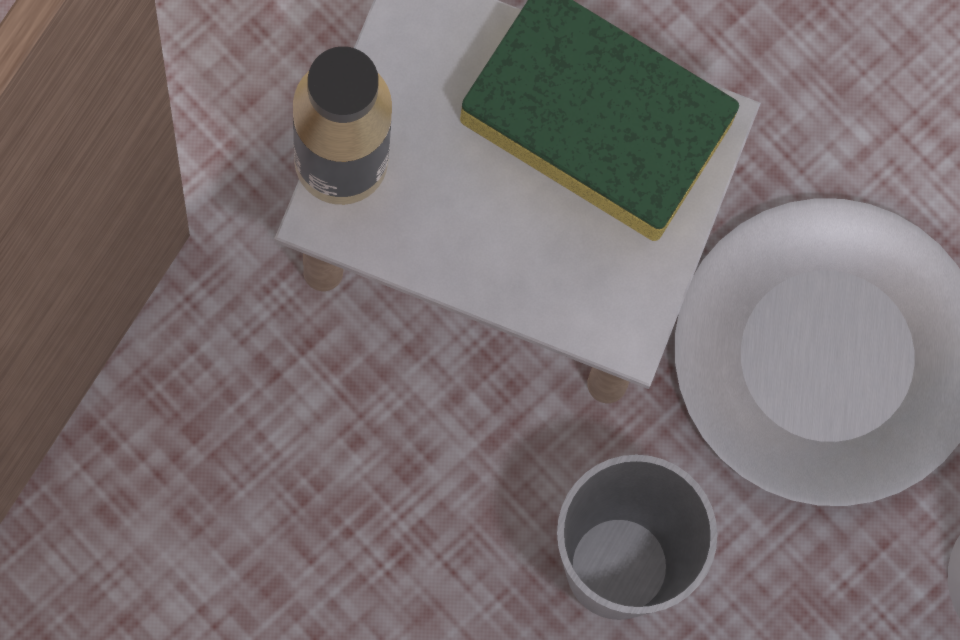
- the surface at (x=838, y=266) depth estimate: 1.80 m
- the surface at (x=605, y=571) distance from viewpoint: 1.77 m
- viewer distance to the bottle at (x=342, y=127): 1.59 m
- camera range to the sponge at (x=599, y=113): 1.68 m
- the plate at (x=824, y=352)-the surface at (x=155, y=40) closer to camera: the surface at (x=155, y=40)
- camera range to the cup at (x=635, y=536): 1.77 m
